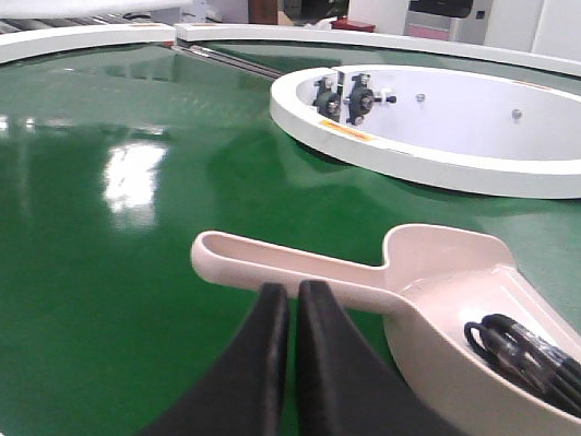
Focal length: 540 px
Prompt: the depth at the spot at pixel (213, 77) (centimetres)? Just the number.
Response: 104.0

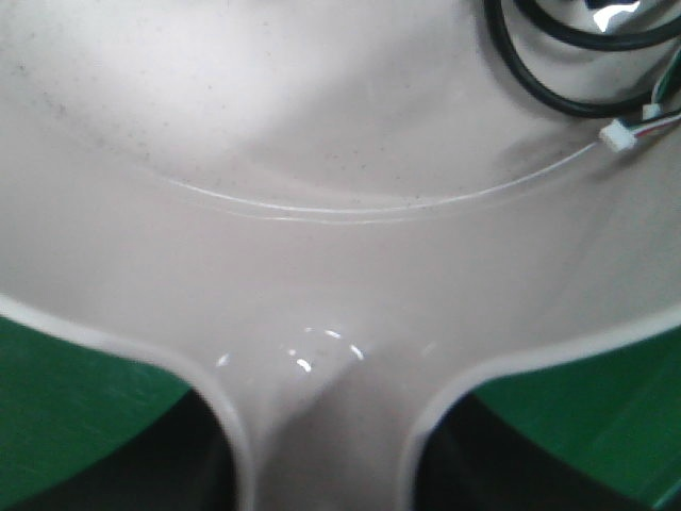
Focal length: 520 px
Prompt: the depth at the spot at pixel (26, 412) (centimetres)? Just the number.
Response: 20.4

